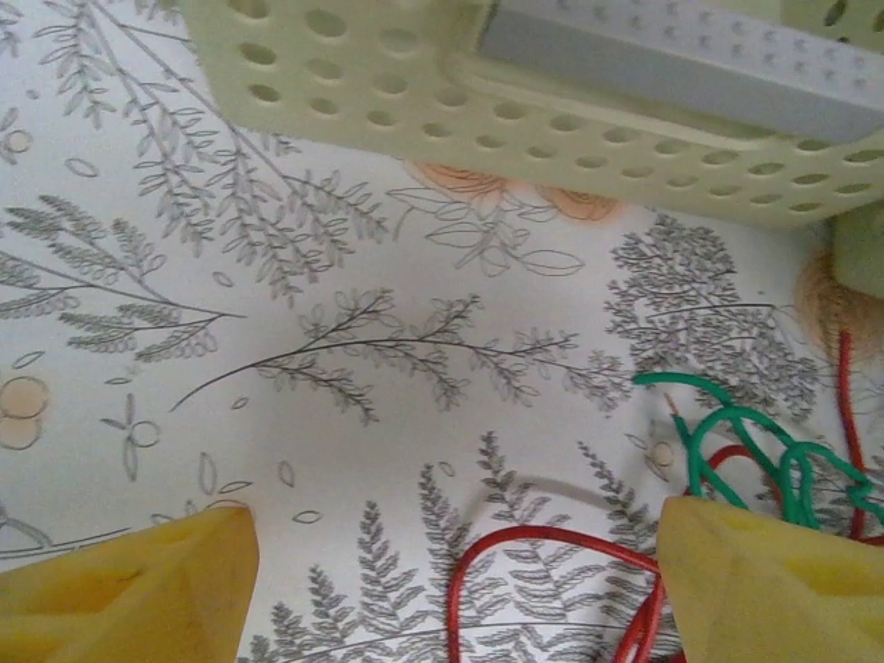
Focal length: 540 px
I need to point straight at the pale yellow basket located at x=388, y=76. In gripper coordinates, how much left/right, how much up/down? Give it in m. Go 0.015m to the left and 0.071m up.
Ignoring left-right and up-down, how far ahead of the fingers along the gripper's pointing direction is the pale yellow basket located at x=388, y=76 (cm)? The pale yellow basket located at x=388, y=76 is 6.3cm ahead.
